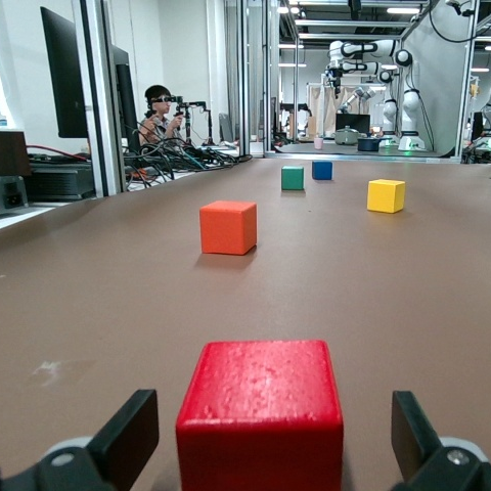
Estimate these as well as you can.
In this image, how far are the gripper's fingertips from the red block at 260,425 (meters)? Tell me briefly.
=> 0.052 m from the fingertips.
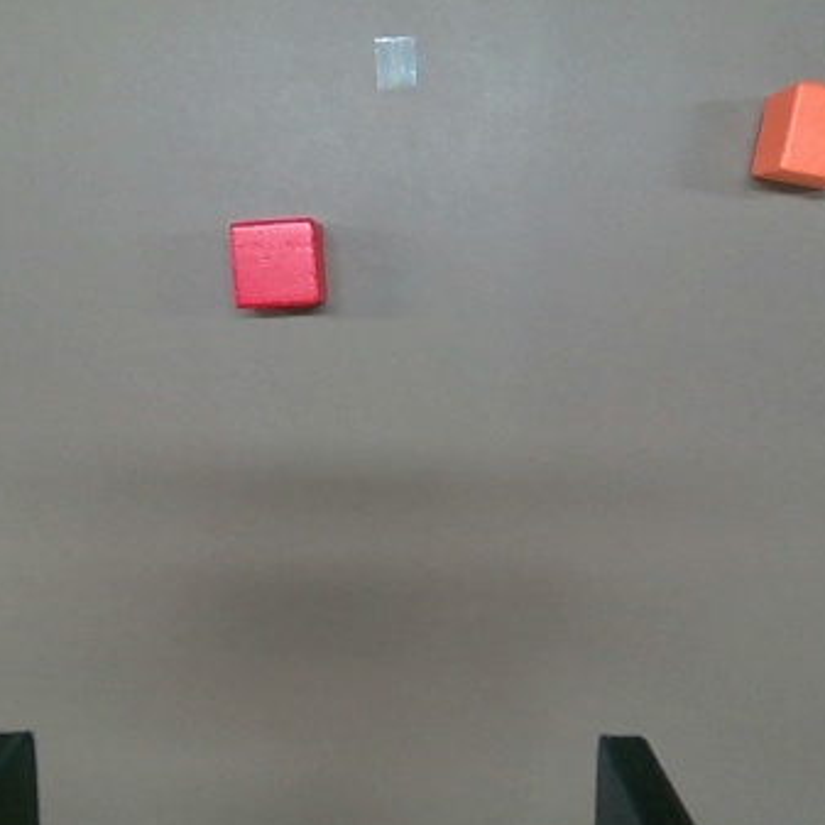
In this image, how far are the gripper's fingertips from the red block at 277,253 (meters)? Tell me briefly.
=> 0.402 m from the fingertips.
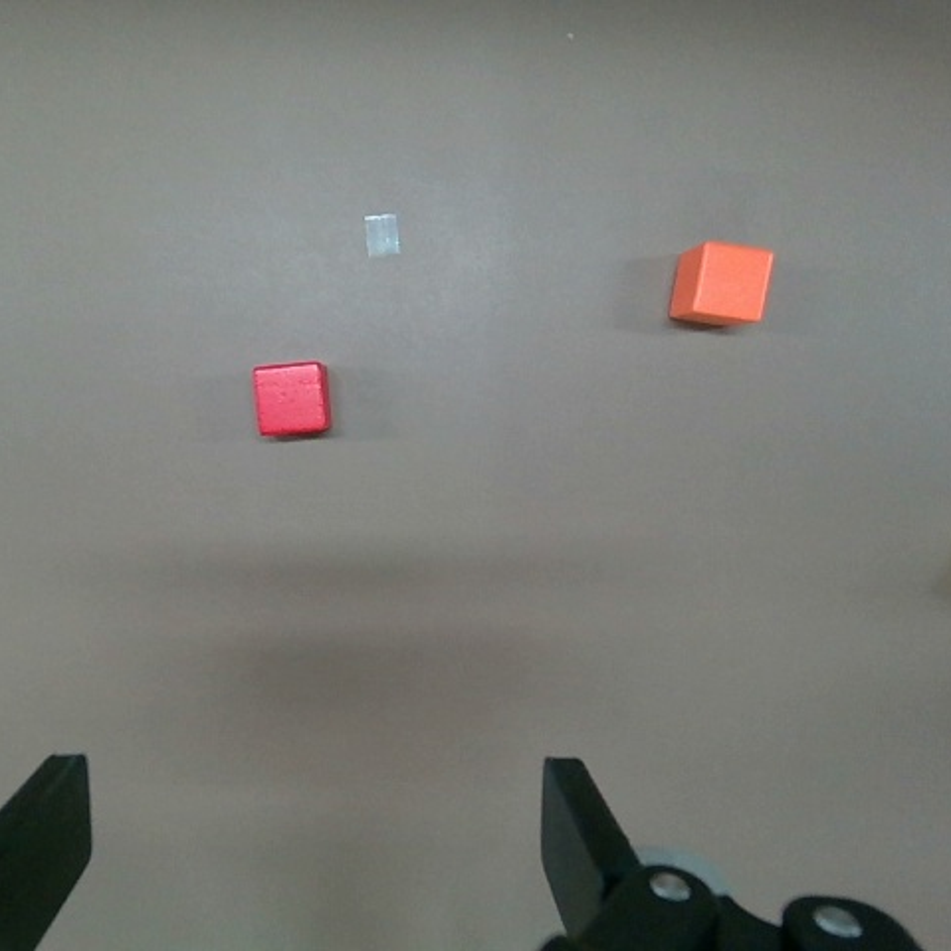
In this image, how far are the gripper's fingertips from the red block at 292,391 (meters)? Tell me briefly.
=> 0.401 m from the fingertips.
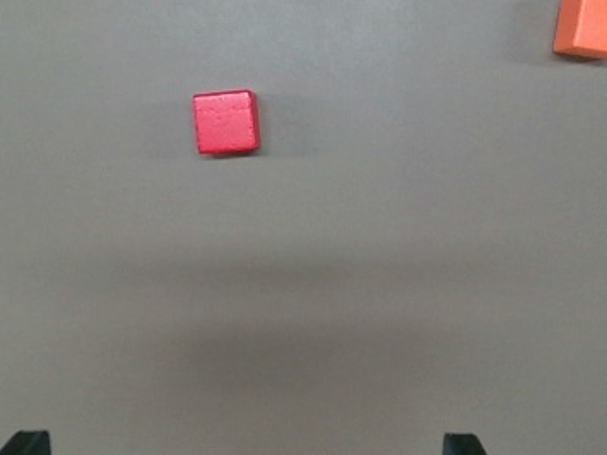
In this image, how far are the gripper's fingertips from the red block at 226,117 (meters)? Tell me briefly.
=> 0.399 m from the fingertips.
